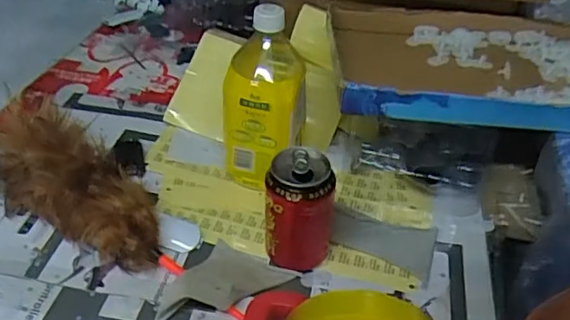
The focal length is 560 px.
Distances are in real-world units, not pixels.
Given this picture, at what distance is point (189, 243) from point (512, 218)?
13.92 inches

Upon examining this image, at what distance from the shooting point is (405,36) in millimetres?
712

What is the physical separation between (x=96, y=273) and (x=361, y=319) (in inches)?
11.88

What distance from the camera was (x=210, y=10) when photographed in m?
0.90

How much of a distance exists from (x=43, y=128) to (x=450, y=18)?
1.594 feet

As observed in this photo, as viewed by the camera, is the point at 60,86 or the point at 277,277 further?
the point at 60,86

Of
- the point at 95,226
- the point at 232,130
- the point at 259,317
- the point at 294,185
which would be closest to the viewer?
the point at 259,317

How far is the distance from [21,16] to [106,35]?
19.1cm

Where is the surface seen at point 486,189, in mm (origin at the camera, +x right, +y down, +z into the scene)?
(229, 34, 642)

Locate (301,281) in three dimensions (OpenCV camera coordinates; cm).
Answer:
(1.6, 11.8, 54.6)

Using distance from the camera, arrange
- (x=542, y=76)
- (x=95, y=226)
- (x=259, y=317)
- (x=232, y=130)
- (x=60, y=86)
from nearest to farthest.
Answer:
(x=259, y=317)
(x=95, y=226)
(x=232, y=130)
(x=542, y=76)
(x=60, y=86)

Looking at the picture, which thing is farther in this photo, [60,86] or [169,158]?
[60,86]

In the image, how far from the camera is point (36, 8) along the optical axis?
3.407 feet

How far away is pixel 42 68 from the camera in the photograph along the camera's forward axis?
86.9 cm

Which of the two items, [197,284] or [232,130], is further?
[232,130]

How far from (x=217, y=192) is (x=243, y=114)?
0.11 meters

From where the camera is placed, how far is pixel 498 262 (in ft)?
1.90

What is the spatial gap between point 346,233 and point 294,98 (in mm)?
152

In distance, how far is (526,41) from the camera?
0.70 m

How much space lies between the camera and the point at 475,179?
0.60 metres

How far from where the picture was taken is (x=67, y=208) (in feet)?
1.80

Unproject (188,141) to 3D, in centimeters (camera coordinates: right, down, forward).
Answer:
(-12.3, -2.4, 71.8)

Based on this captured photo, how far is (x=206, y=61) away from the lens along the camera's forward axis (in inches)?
29.33
